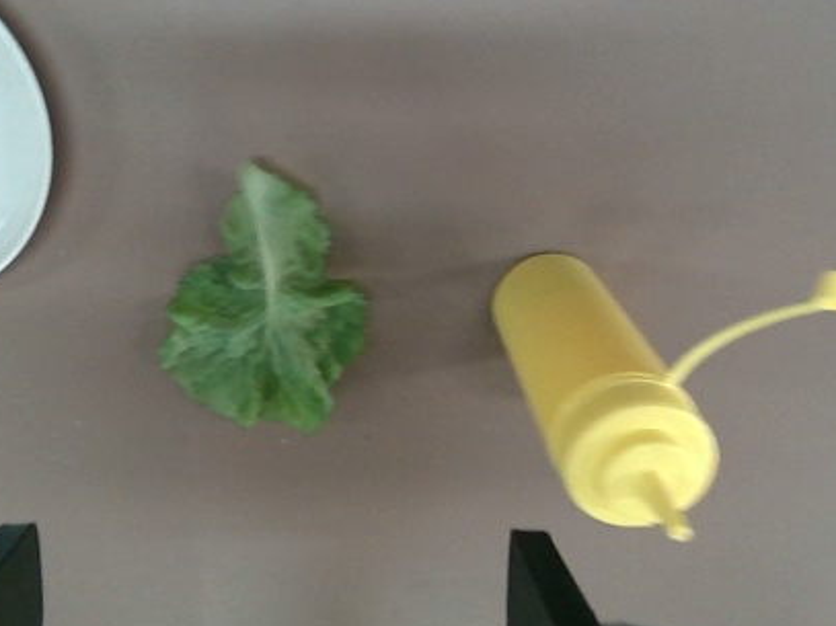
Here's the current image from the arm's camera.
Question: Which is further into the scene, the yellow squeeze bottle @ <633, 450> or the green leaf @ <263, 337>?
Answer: The green leaf.

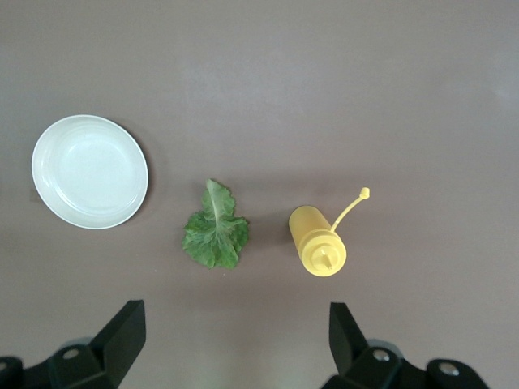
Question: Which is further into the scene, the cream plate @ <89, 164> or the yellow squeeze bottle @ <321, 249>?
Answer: The cream plate.

